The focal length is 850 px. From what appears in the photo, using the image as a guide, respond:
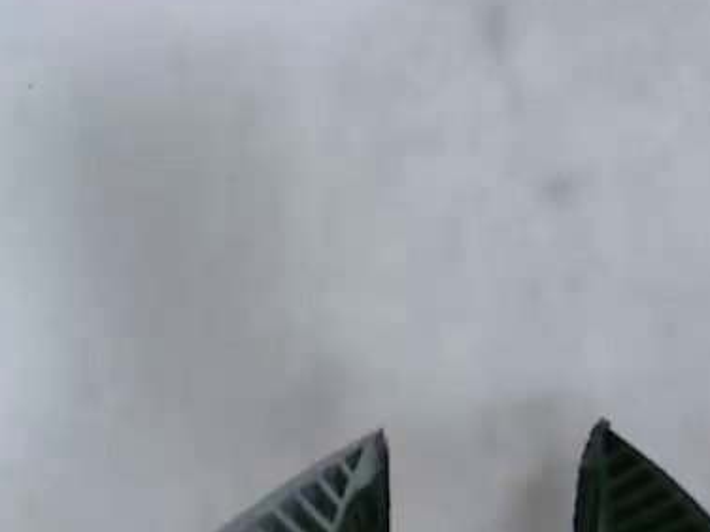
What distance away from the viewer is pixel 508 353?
0.539 ft

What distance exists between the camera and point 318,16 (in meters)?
0.191

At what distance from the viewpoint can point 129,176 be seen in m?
0.207

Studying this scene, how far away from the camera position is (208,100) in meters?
0.201

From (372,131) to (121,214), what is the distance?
66 millimetres

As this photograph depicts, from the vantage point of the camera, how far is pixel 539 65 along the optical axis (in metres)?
0.170

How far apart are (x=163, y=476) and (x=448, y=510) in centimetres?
6.8

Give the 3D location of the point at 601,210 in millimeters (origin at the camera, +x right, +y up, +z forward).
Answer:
(47, 11, 161)

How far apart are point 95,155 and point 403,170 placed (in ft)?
0.258

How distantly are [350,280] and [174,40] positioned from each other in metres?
0.072

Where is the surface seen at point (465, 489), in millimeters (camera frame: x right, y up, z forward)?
(22, -45, 168)

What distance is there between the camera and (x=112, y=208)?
0.208 m

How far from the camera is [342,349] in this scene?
0.596 ft

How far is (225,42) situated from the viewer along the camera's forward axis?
0.200 meters

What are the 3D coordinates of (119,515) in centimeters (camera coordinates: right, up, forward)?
(-5.4, -5.7, 19.9)

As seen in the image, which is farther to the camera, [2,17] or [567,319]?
[2,17]

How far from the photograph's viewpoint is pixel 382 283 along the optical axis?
0.179 meters

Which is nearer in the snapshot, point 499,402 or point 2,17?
point 499,402

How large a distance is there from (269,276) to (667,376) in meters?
0.087

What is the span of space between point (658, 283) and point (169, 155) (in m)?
0.114
